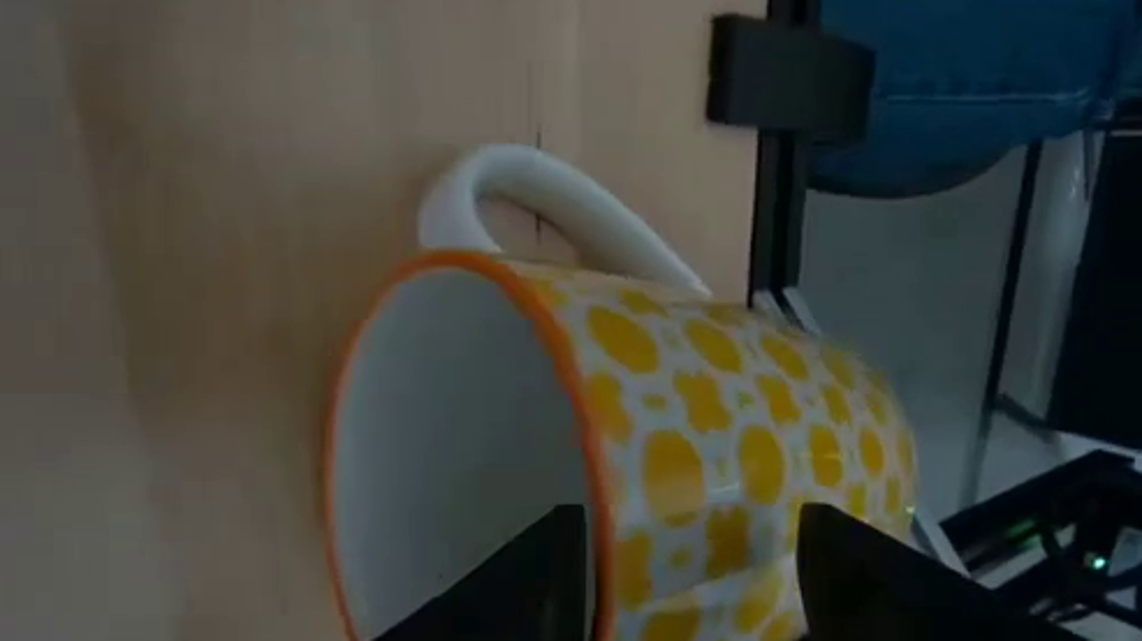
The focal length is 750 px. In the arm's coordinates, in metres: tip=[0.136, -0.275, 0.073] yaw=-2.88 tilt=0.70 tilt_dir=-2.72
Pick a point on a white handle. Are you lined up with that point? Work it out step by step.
White handle: pixel (513, 172)
Spot straight below the gripper: (702, 540)
Error right in the image ~ 0.014 m, after correcting for the viewing angle (in raw pixels, the point is left of the landing spot)
Error up in the image ~ 0.055 m
Image right, in the arm's axes = (cos(yaw), sin(yaw)) = (cos(-2.88), sin(-2.88)) = (-0.966, -0.259)
Image up, in the arm's axes = (-sin(yaw), cos(yaw)) = (0.259, -0.966)
Move = error right * image right + error up * image up = 0.014 * (-0.966, -0.259) + 0.055 * (0.259, -0.966) = (0.001, -0.057) m
Target = tip + move = (0.136, -0.275) + (0.001, -0.057) = (0.137, -0.332) m
Length of the move = sqrt(0.001**2 + (-0.057)**2) = 0.057 m
Lined up (within 0.02 m)? 0.057 >= 0.02, so no
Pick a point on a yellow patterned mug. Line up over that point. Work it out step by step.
Yellow patterned mug: pixel (598, 424)
Spot straight below the gripper: (702, 540)
Error right in the image ~ -0.017 m
Error up in the image ~ 0.020 m
Image right, in the arm's axes = (cos(yaw), sin(yaw)) = (cos(-2.88), sin(-2.88)) = (-0.966, -0.259)
Image up, in the arm's axes = (-sin(yaw), cos(yaw)) = (0.259, -0.966)
Move = error right * image right + error up * image up = -0.017 * (-0.966, -0.259) + 0.020 * (0.259, -0.966) = (0.022, -0.015) m
Target = tip + move = (0.136, -0.275) + (0.022, -0.015) = (0.158, -0.290) m
Length of the move = sqrt(0.022**2 + (-0.015)**2) = 0.027 m
Lined up already (within 0.02 m)? 0.027 >= 0.02, so no
